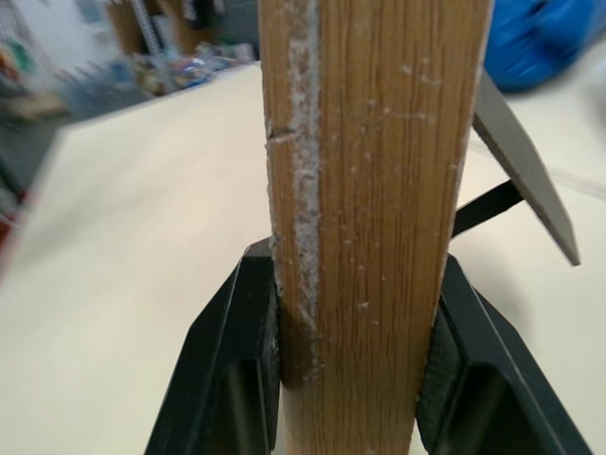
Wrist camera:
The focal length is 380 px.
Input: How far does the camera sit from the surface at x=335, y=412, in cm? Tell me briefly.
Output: The depth is 7.3 centimetres.
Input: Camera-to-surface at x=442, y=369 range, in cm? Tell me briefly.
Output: Somewhere near 6.2 centimetres.
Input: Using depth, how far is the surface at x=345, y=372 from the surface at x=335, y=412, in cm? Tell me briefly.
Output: ~1.1 centimetres
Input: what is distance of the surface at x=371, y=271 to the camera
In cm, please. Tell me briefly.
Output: Close to 6.0 centimetres.
